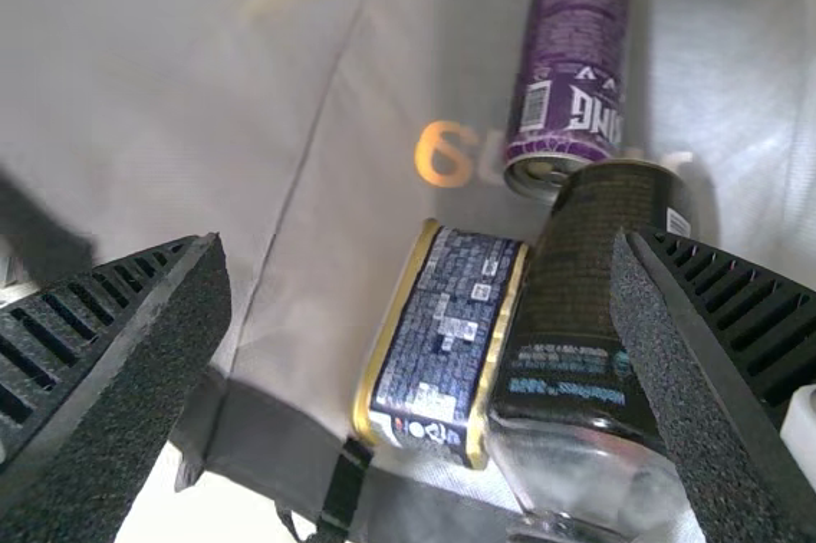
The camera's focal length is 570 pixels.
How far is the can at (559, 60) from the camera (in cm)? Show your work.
Physical size ≈ 5.0 cm
Edge pixels: (521, 54), (623, 72)
Size in the image = √((623 - 521)² + (72 - 54)²) = 104 px
Distance from the camera = focal length × physical size / size in the image = 570 × 5.0 / 104 = 27.4 cm
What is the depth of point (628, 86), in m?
0.320
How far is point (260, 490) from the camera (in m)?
0.174
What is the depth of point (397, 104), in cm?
31.2
